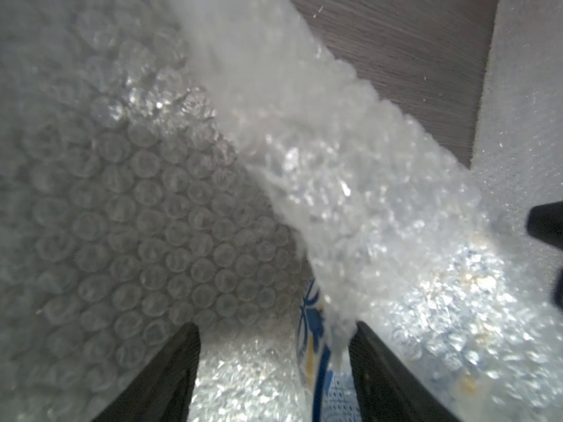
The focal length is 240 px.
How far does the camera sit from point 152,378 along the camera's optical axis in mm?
65

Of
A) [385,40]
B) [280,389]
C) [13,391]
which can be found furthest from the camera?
[385,40]

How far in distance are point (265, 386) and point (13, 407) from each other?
9.5cm

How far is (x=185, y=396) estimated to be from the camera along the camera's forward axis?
0.084m

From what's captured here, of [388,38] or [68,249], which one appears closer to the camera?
[68,249]

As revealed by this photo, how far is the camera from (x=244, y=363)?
0.114 metres

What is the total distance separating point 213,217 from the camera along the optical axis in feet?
0.334

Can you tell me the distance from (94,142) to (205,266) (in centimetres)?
6.0

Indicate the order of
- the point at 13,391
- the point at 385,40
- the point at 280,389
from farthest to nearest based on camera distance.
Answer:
1. the point at 385,40
2. the point at 280,389
3. the point at 13,391

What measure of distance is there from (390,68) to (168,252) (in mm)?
161

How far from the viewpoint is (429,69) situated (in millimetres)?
171

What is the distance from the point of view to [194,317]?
0.329ft

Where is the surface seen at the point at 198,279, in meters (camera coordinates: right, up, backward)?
(-0.036, -0.028, -0.100)

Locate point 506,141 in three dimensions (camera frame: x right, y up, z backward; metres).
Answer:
(0.217, 0.064, -0.241)

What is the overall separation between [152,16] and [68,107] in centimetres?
4.3

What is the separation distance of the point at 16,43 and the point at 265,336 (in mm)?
139

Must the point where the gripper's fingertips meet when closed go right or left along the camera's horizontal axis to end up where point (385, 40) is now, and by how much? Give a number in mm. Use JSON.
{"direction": "right", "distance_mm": 69}

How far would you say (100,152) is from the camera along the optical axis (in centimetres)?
7.9

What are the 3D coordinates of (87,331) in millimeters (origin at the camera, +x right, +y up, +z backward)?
(-70, -40, -81)

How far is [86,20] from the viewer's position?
0.239ft

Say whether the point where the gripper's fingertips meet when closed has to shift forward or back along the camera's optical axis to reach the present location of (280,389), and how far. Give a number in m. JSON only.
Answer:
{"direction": "forward", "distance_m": 0.029}

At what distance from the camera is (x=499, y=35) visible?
8.71 inches

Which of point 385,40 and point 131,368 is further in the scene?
point 385,40

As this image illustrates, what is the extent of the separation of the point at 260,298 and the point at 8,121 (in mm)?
110

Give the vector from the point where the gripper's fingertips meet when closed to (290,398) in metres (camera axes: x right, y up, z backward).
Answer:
(0.010, -0.046, -0.033)

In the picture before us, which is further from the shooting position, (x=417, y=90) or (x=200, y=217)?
(x=417, y=90)

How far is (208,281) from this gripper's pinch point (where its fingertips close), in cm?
3.3
